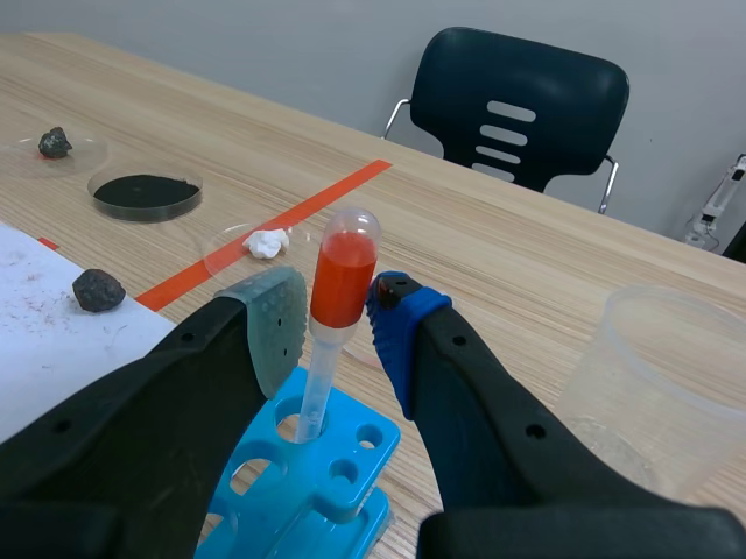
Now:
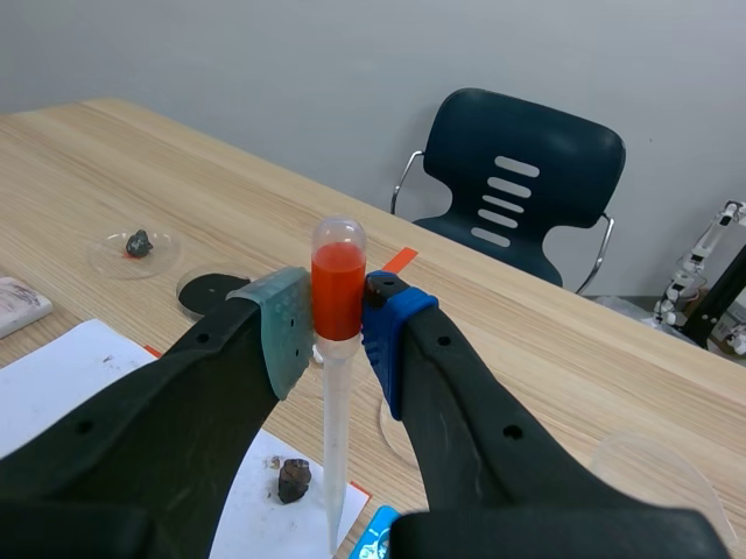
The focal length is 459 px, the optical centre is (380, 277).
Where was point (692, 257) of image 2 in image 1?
[703, 218]
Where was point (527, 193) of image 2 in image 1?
[523, 141]
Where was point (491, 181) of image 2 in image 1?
[484, 129]
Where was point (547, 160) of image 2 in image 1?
[544, 102]
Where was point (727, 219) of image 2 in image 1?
[740, 173]
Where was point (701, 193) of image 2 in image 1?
[710, 147]
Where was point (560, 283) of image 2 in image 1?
hidden
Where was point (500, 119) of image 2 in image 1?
[491, 58]
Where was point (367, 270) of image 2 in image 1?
[331, 177]
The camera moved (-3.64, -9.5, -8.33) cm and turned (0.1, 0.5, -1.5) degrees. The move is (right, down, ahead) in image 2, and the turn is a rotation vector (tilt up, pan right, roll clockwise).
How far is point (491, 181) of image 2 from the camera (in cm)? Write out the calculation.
In image 1: (484, 129)
Lens distortion: small
With the camera's turn undone = (484, 129) rotated by (-0.1, -0.5, 1.5) degrees = (484, 133)
Shift in y = 133 - 181 = -48 px
Pixels from centre = 133 - 277 = -144 px
Depth = (focal length * move down - pixels from centre * move ahead) / shift = (459 * (-9.5) - (-144) * (-8.33)) / (-48) = (-4360.5 - 1199.52) / (-48) = -5560.02 / (-48) = 115.8 cm
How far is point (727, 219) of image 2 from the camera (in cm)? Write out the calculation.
In image 1: (740, 173)
Lens distortion: small
With the camera's turn undone = (740, 173) rotated by (-0.1, -0.5, 1.5) degrees = (736, 184)
Shift in y = 184 - 219 = -35 px
Pixels from centre = 184 - 277 = -93 px
Depth = (focal length * move down - pixels from centre * move ahead) / shift = (459 * (-9.5) - (-93) * (-8.33)) / (-35) = (-4360.5 - 774.69) / (-35) = -5135.19 / (-35) = 146.7 cm
